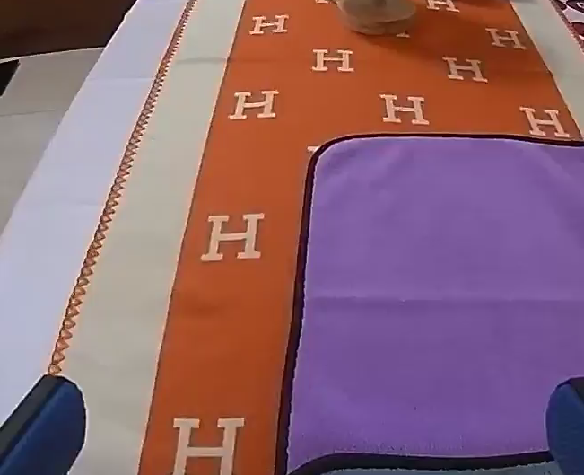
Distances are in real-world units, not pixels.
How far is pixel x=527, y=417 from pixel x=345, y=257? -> 17.6 cm
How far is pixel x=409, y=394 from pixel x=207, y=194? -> 23.9 cm
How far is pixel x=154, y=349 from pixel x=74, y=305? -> 7.9 cm
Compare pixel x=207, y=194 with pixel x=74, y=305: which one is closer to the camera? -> pixel x=74, y=305
